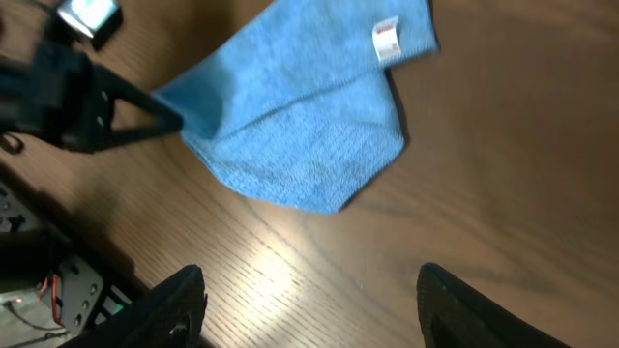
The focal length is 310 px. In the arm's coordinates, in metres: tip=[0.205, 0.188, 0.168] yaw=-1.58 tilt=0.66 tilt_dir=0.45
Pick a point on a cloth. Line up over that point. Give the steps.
Cloth: pixel (284, 104)
Spot straight below the gripper: (377, 246)
Offset right in the picture ≈ -0.084 m
Offset up in the picture ≈ 0.132 m
Picture right, in the arm's axes = (cos(yaw), sin(yaw)) = (cos(-1.58), sin(-1.58)) = (-0.009, -1.000)
Picture up, in the arm's axes = (-sin(yaw), cos(yaw)) = (1.000, -0.009)
Move = offset right * picture right + offset up * picture up = -0.084 * (-0.009, -1.000) + 0.132 * (1.000, -0.009) = (0.133, 0.083) m
Goal = tip + move = (0.205, 0.188) + (0.133, 0.083) = (0.338, 0.271) m
Distance to move = sqrt(0.133^2 + 0.083^2) = 0.157 m
Already lined up (within 0.02 m)? 0.157 >= 0.02, so no
